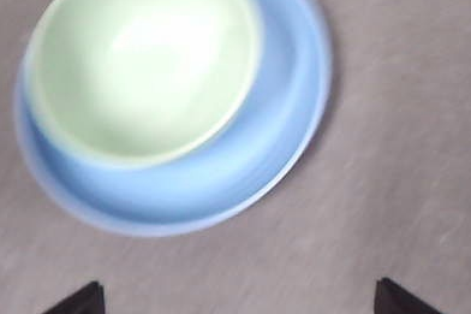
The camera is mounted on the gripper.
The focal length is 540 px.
<question>The gripper should point straight at the green bowl at <144, 49>. How far must it move in each in-plane direction in centimetres? Leave out the unit. Use signs: + is left and down.</question>
<answer>6.6, -1.1</answer>
<question>What distance lies between the blue plate at <186, 194> and the tips of the gripper in centimetres? Leave out the unit.</question>
<answer>23.0</answer>
<question>Could you estimate how far the green bowl at <144, 49> is from the camera in centimetres? Leave out the unit.</question>
<answer>38.5</answer>
